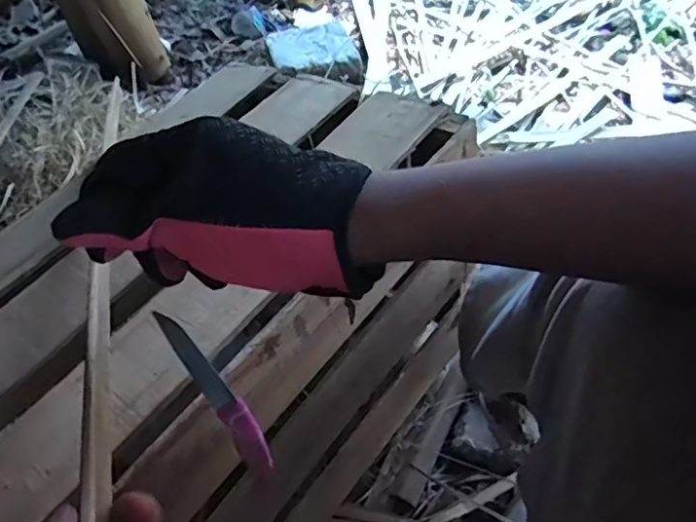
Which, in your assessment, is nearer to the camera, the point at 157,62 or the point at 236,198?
the point at 236,198

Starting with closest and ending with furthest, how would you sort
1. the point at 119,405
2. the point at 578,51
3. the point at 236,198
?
the point at 236,198 < the point at 119,405 < the point at 578,51

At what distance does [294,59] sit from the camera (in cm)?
128.5

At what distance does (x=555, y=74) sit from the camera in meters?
1.278

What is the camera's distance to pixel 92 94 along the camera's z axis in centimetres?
119.8

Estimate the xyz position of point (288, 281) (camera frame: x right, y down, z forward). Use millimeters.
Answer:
(-28, 10, 269)

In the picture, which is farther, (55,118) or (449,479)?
(55,118)

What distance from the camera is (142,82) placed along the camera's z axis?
134.5cm

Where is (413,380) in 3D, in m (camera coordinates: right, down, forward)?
(0.079, 0.146, 0.708)

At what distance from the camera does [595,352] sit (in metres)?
0.330

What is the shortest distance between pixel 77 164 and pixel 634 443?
97.9cm

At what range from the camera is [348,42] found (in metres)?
1.303

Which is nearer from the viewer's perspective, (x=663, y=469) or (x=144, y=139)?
(x=144, y=139)

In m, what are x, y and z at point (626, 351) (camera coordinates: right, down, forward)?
(0.151, 0.049, 0.321)

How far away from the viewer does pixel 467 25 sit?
56.28 inches

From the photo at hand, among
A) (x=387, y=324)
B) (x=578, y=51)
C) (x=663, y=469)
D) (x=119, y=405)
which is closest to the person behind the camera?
(x=663, y=469)

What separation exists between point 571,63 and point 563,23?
209 millimetres

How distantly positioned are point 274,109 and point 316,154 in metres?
0.409

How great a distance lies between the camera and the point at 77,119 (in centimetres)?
110.5

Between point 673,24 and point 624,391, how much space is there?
4.409 ft

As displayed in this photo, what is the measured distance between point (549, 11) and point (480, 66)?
1.021 ft

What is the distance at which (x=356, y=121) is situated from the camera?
62.1 centimetres

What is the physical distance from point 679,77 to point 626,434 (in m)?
1.175
